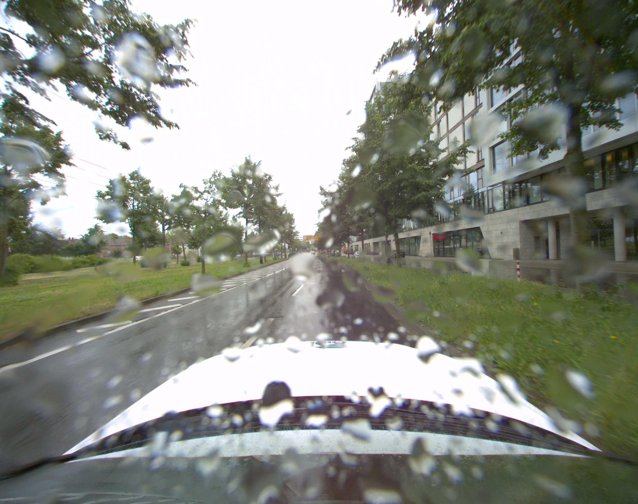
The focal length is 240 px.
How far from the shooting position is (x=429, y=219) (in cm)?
1195

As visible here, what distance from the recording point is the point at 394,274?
1081 cm

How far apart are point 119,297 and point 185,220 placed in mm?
27483

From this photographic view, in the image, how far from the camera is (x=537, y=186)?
19833 mm

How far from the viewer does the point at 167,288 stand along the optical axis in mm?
9514

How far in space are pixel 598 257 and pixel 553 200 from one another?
508 centimetres

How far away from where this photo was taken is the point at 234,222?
53757 mm

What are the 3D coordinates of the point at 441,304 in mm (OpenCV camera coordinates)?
(2424, 1090, 4903)

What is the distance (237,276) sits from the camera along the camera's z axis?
16.0 metres

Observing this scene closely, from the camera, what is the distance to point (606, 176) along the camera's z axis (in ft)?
50.0

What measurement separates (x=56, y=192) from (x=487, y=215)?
3678 centimetres

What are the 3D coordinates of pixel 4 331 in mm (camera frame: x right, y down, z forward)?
(-6218, 1552, 4647)

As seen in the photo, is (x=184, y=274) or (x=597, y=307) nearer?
(x=597, y=307)

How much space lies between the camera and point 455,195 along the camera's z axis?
30.4m

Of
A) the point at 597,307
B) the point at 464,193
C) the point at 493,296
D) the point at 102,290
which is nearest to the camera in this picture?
the point at 597,307

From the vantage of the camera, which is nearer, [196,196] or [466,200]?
[196,196]

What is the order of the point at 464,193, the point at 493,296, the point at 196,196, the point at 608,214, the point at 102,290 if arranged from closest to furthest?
the point at 493,296
the point at 102,290
the point at 196,196
the point at 608,214
the point at 464,193

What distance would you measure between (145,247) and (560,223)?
5660 cm

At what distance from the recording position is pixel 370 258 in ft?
78.9

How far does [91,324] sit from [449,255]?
1374 inches

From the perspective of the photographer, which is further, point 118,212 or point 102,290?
point 118,212

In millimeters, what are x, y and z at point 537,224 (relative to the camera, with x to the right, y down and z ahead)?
(18931, -2316, 21096)

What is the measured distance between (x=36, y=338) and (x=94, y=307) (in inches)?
112
